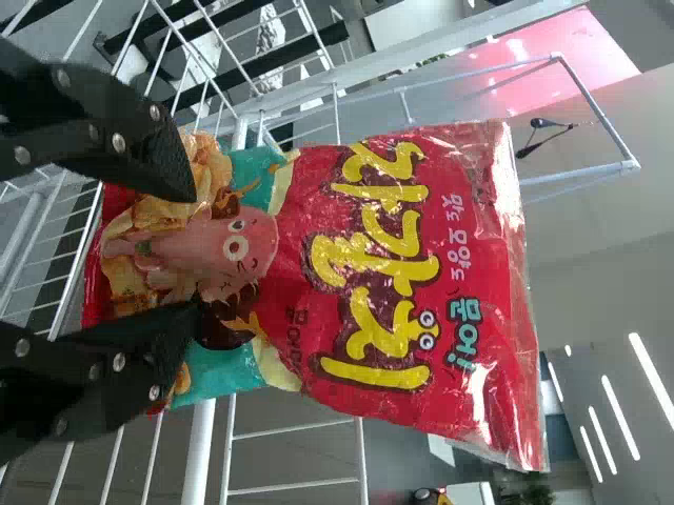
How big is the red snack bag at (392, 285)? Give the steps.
Real size ≈ 13.5 cm
Endpoints: (377, 136), (406, 424)
Apparent size = sqrt((406 - 377)^2 + (424 - 136)^2) = 289 px
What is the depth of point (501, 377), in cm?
16.7
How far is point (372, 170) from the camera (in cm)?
19.2
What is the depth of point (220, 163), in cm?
21.6
